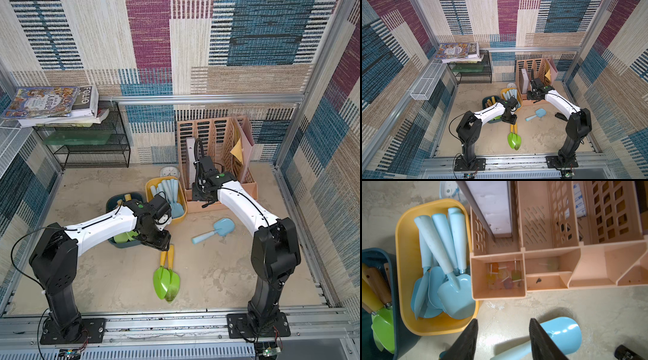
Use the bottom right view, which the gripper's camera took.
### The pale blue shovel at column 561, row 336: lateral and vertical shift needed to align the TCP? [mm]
128 mm right / 134 mm down

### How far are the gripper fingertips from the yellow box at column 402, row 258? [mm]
258 mm

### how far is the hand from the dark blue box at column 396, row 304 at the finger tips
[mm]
249 mm

